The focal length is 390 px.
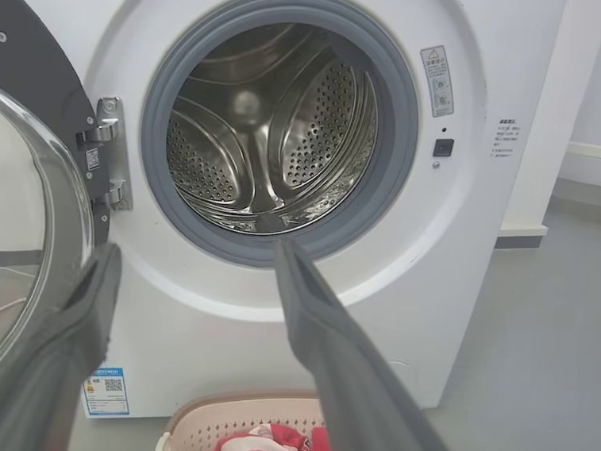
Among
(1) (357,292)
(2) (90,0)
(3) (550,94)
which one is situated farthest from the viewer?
(3) (550,94)

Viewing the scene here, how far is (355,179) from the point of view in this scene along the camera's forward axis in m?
0.561

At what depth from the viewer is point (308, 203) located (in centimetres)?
57.4

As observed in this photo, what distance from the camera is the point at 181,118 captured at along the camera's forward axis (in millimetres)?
780

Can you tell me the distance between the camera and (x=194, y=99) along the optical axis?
0.776m

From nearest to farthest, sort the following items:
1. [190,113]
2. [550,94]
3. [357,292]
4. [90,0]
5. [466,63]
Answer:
1. [90,0]
2. [466,63]
3. [357,292]
4. [190,113]
5. [550,94]

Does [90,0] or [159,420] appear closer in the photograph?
[90,0]

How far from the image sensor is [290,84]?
0.809m

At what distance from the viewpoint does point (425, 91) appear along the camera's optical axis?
19.45 inches

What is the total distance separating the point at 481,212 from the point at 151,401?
1.842 ft

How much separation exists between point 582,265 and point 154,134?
1323 millimetres

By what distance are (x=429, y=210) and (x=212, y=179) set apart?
47.4 cm

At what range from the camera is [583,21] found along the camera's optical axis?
1.111m

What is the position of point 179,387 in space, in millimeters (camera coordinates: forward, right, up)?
(592, -191, -260)

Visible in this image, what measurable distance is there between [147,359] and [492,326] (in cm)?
80.1

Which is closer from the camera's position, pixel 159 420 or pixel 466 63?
pixel 466 63

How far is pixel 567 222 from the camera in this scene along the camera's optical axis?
5.163 ft

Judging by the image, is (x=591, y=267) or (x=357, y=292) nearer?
(x=357, y=292)

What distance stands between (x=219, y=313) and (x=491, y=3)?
0.487m

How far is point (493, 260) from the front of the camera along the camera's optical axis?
4.153 ft

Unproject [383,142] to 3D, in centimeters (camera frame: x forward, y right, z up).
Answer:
(52.9, 10.3, 10.6)

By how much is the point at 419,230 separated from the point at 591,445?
0.504 meters

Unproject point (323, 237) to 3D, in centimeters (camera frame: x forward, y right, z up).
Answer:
(55.2, 2.9, -1.7)
